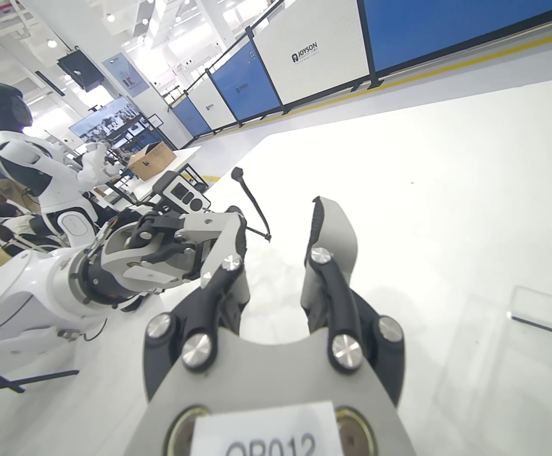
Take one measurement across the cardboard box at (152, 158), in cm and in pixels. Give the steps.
Physical span: about 35.3 cm
Edge pixels: (133, 172), (169, 148)
Span in the image = sqrt((169 - 133)^2 + (172 - 148)^2) = 43 px
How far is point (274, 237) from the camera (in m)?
0.333
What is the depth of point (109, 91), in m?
3.838
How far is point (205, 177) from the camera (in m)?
2.620
